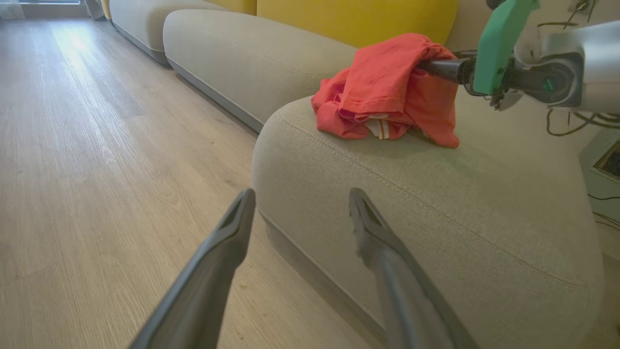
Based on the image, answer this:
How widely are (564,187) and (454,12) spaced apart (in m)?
1.02

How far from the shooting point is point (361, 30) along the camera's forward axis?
3.568 ft

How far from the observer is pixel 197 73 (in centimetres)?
111.5

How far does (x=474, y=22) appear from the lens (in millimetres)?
1015

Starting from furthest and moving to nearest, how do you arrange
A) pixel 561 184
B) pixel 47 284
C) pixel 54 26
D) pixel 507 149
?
pixel 54 26 → pixel 47 284 → pixel 507 149 → pixel 561 184

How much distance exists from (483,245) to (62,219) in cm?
86.6

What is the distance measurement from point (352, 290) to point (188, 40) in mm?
1237

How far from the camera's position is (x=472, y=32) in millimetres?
1035

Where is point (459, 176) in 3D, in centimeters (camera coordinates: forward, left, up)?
(31.5, -20.4, -1.3)

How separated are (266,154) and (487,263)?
36.7 cm

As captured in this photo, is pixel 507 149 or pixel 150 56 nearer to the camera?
pixel 507 149

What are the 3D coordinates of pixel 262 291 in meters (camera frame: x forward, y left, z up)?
(0.506, 0.099, -0.268)

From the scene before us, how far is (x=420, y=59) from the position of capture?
30.3 centimetres

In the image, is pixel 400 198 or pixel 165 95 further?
pixel 165 95

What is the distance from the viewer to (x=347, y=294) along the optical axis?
40.9 cm

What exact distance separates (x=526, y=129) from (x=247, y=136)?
883mm

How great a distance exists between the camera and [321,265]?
0.43 m

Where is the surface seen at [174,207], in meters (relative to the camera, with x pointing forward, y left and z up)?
(0.646, 0.367, -0.112)

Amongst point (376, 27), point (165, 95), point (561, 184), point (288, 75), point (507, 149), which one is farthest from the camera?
point (165, 95)

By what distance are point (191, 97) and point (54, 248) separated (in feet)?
2.95

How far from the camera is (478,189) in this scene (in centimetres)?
30.1

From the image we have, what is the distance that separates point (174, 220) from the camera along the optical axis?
0.61m

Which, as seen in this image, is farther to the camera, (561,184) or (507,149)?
(507,149)
